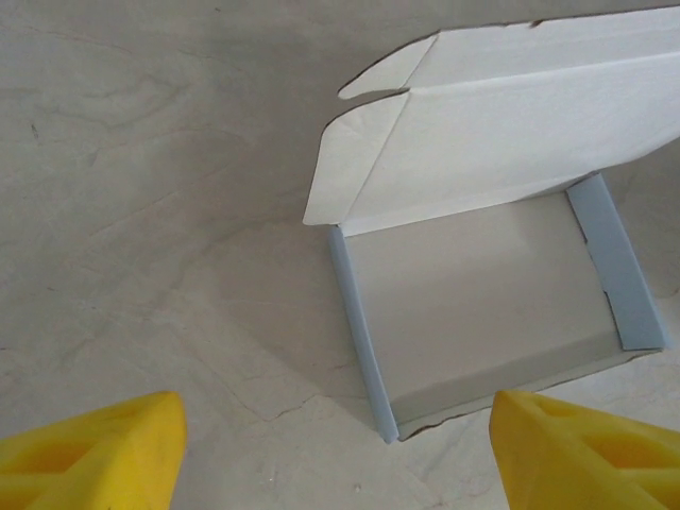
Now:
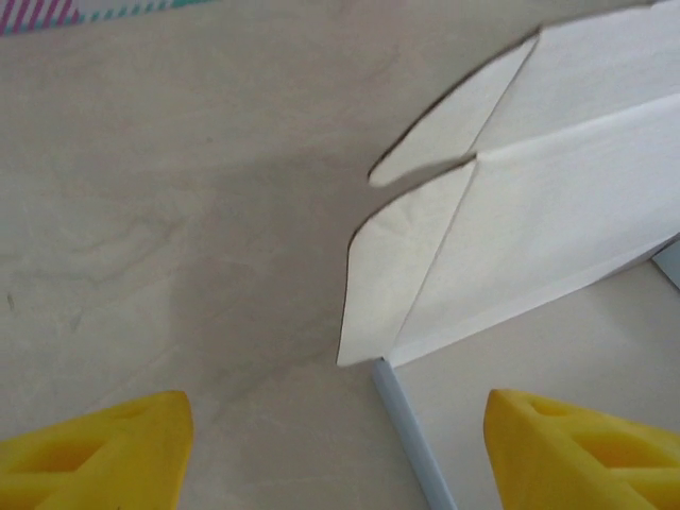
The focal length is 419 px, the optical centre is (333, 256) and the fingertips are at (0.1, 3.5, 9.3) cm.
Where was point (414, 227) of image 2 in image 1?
[366, 128]
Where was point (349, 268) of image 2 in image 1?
[320, 150]
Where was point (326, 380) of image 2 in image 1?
[292, 237]
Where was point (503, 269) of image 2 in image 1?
[430, 175]
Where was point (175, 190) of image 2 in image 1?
[182, 55]
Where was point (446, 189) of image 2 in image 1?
[389, 107]
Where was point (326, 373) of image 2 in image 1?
[293, 232]
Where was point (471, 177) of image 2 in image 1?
[406, 102]
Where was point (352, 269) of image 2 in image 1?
[322, 151]
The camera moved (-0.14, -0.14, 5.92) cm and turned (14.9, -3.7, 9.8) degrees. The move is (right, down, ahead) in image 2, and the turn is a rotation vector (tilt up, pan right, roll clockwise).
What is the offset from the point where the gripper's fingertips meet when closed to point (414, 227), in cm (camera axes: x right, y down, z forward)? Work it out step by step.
Same point in image 1: (366, 128)
Lens distortion: small
Corrected for the turn = (366, 128) rotated by (-14.9, 3.7, -9.8) degrees = (379, 234)
Parallax in x = 379 - 414 = -35 px
Pixels from centre = 379 - 333 = 46 px
Depth = (focal length × move right - pixels from centre × move ahead) / parallax = (419 × (-0.14) - 46 × 5.92) / (-35) = (-58.66 - 272.32) / (-35) = -330.98 / (-35) = 9.5 cm
Right of the camera = (x - centre x) × depth / focal length = (414 - 333) × 9.5 / 419 = 1.8 cm
Down from the camera = (y - centre y) × depth / focal length = (227 - 256) × 9.5 / 419 = -0.7 cm
Offset = (right, down, depth) - fingertips = (1.8, -0.7, 9.5) - (0.1, 3.5, 9.3) = (1.7, -4.2, 0.2) cm
Between the fingers? no
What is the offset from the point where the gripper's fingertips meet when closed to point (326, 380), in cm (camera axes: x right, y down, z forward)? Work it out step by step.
Same point in image 1: (292, 237)
Lens distortion: small
Corrected for the turn = (292, 237) rotated by (-14.9, 3.7, -9.8) degrees = (325, 352)
Parallax in y = 352 - 380 = -28 px
Pixels from centre = 352 - 256 = 96 px
Depth = (focal length × move down - pixels from centre × move ahead) / parallax = (419 × (-0.14) - 96 × 5.92) / (-28) = (-58.66 - 568.32) / (-28) = -626.98 / (-28) = 22.4 cm
Right of the camera = (x - centre x) × depth / focal length = (326 - 333) × 22.4 / 419 = -0.4 cm
Down from the camera = (y - centre y) × depth / focal length = (380 - 256) × 22.4 / 419 = 6.6 cm
Offset = (right, down, depth) - fingertips = (-0.4, 6.6, 22.4) - (0.1, 3.5, 9.3) = (-0.5, 3.1, 13.1) cm
Between the fingers? no
